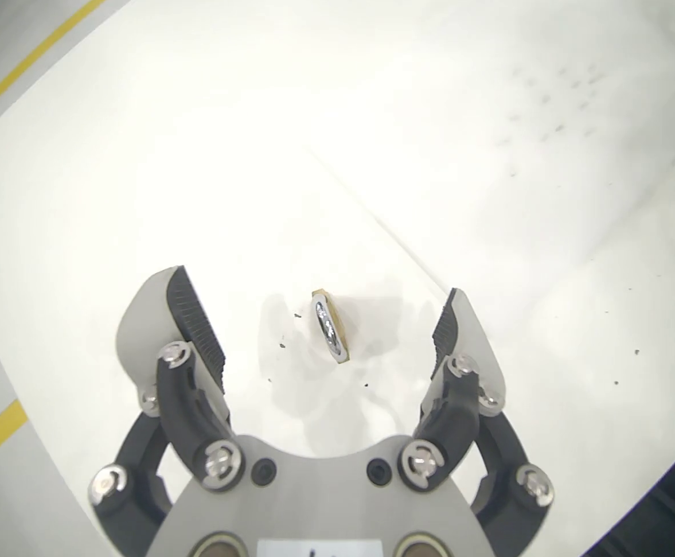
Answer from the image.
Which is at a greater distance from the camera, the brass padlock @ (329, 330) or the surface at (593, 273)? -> The surface at (593, 273)
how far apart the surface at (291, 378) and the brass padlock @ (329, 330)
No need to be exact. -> 3 in
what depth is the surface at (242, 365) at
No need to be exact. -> 7 in
